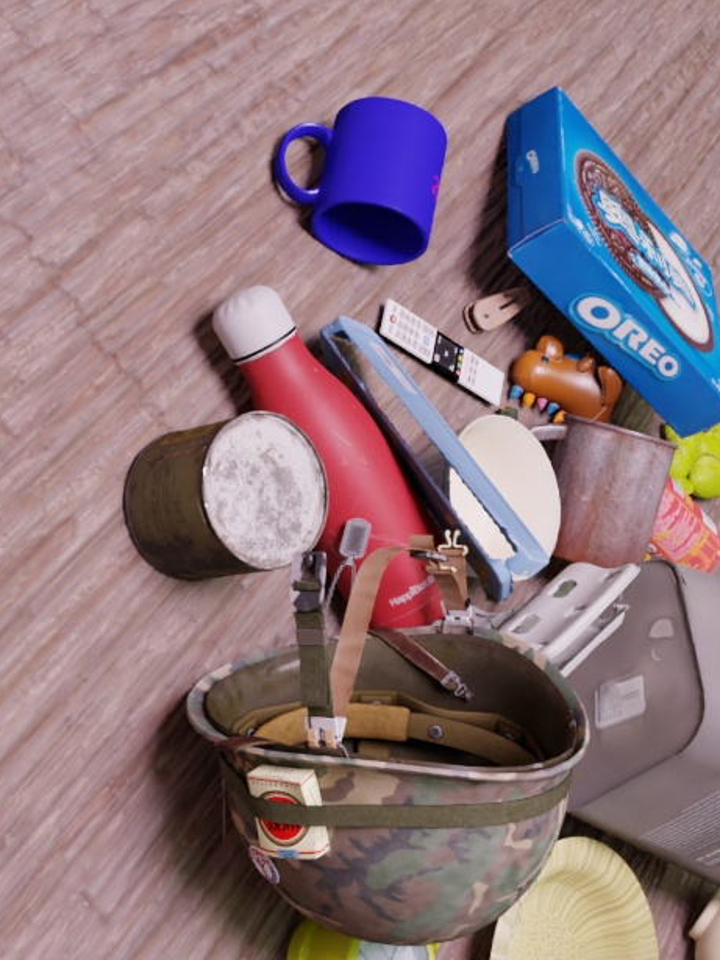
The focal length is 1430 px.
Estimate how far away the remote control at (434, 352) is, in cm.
103.7
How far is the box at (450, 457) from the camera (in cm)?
90.6
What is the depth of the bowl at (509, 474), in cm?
99.5
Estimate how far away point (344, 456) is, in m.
0.86
